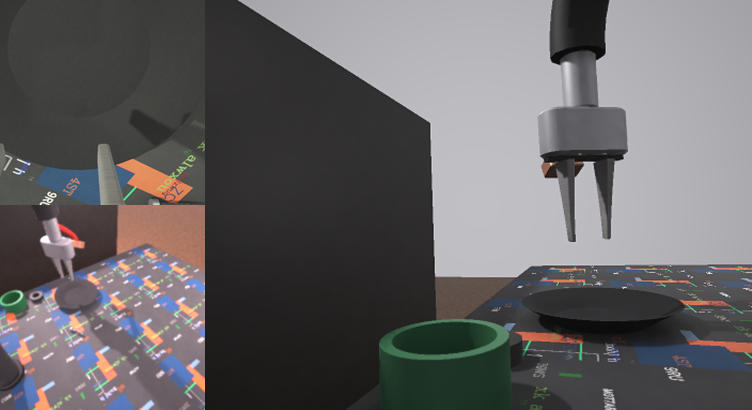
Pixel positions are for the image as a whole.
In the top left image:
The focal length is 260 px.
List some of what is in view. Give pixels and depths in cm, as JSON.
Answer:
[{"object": "plate", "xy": [77, 72], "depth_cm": 20.8}]

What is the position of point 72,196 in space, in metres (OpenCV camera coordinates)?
(-0.033, 0.102, 0.278)

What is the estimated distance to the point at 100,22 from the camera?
0.628ft

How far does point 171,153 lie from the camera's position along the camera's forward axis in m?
0.26

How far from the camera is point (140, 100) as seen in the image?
0.22 meters

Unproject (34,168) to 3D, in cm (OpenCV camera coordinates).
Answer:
(-6.9, 6.6, 25.5)

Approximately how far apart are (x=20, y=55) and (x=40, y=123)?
0.06m

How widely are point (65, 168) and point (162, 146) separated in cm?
9.8

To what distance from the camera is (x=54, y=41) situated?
194 millimetres

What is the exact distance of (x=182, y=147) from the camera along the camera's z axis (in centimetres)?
25.9

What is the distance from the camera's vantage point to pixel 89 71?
0.21 m

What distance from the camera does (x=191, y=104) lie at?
0.21 m

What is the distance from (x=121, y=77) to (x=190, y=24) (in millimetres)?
64

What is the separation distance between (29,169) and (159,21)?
182 mm

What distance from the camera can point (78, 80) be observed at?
0.21m
